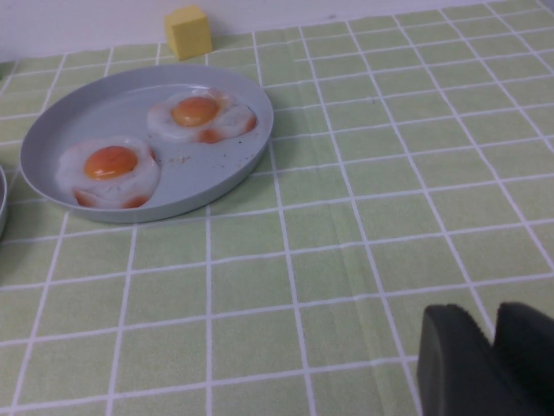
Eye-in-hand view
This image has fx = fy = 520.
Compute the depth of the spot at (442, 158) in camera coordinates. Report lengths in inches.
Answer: Approximately 14.6 inches.
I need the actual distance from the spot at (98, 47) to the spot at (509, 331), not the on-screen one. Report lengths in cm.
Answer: Best guess: 53.2 centimetres.
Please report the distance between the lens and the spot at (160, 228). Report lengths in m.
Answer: That's 0.337 metres.
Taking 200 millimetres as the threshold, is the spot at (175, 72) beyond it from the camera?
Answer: yes
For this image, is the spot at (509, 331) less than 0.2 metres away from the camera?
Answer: yes
